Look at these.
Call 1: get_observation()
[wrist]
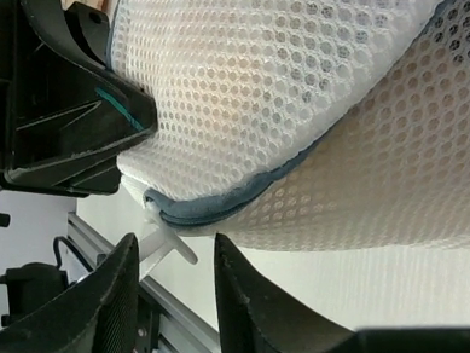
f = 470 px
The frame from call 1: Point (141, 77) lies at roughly 17.4 cm from the camera.
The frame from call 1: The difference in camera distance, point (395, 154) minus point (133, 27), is -4.8 cm.
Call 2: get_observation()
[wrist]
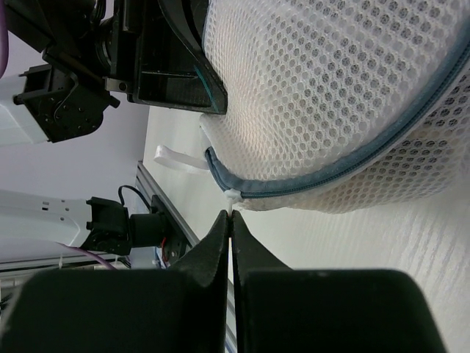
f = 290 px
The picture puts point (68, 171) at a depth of 72.7 cm.
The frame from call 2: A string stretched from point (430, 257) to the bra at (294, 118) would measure 11.7 cm.
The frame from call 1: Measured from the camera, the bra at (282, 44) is 11.9 cm away.
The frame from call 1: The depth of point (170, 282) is 48.2 cm.
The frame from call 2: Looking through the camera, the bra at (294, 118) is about 12.2 cm away.
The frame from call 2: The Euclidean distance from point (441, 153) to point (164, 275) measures 12.7 cm.
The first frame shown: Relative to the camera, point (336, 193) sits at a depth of 13.2 cm.
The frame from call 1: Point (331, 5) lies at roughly 11.0 cm from the camera.
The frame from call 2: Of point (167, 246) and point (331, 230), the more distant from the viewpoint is point (167, 246).
